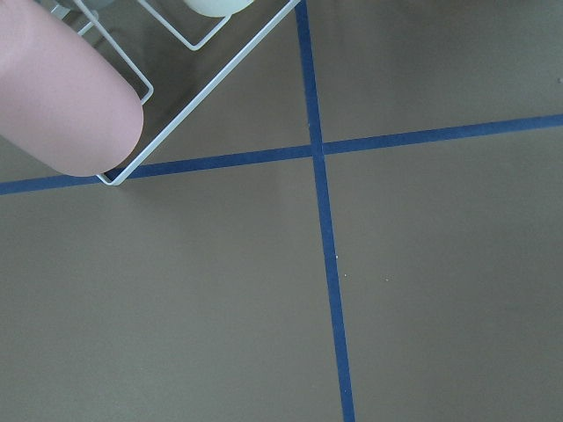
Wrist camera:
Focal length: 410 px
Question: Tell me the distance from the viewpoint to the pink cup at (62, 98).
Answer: Around 21.8 centimeters

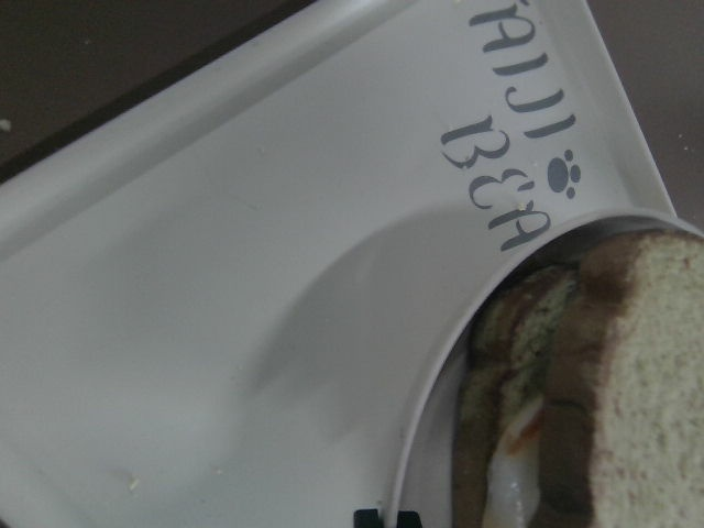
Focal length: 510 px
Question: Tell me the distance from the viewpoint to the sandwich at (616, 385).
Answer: Around 13.8 centimeters

